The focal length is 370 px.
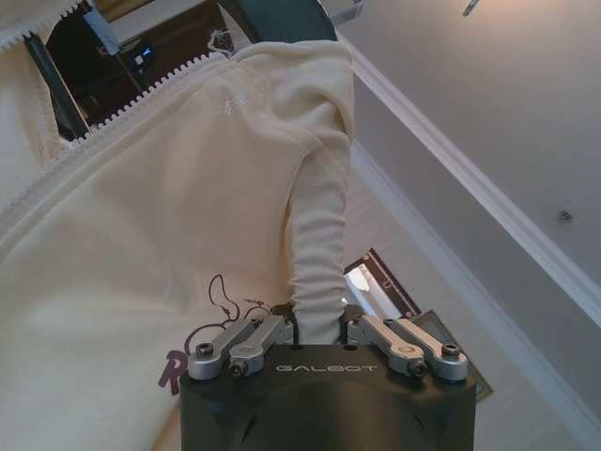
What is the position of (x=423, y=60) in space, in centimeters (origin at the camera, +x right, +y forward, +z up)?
(89.2, 257.7, 118.4)

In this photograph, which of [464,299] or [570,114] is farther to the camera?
[464,299]

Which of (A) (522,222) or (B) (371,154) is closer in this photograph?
(A) (522,222)

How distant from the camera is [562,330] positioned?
2643 millimetres

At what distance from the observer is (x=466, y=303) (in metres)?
3.35

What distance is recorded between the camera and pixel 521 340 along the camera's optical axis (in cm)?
315.9

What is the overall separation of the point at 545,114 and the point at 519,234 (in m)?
0.91

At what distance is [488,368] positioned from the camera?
3117 millimetres

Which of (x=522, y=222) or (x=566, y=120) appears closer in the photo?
(x=566, y=120)

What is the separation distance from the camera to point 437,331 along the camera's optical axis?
3.22m

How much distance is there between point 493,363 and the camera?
3130mm

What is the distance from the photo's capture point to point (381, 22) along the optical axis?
2.73 meters

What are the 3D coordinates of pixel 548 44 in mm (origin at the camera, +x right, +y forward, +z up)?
(1200, 1736, 875)

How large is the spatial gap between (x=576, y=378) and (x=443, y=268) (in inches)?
50.31

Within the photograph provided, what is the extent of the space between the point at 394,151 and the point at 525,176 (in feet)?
4.21

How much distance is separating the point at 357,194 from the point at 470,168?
1.35m

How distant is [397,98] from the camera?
306.0 cm
